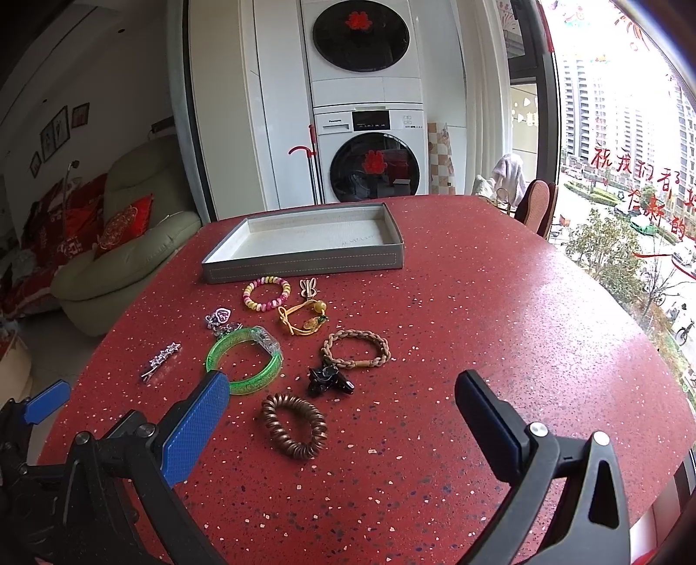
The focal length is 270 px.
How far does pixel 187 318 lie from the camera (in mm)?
309

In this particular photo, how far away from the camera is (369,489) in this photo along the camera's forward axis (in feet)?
0.447

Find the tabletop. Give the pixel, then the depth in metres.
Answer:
(500,304), 0.266 metres

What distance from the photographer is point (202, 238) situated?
57.5cm

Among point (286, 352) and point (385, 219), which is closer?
point (286, 352)

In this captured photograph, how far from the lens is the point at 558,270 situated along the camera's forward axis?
305 millimetres

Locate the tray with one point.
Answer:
(300, 263)

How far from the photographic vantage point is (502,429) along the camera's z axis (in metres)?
0.065

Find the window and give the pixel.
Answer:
(631, 174)

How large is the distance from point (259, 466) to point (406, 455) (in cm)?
10.1

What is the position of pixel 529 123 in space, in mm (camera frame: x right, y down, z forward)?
(1025, -946, 946)

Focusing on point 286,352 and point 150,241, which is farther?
point 150,241

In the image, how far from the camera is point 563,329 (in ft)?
0.709

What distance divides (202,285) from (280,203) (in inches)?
47.50

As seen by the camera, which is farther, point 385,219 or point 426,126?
point 426,126

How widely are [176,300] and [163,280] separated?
0.113 meters

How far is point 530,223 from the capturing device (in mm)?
776

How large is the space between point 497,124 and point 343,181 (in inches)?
34.28

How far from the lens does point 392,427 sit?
0.567 ft

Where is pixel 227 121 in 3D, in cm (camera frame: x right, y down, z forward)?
(-49.7, -76.8, 91.2)
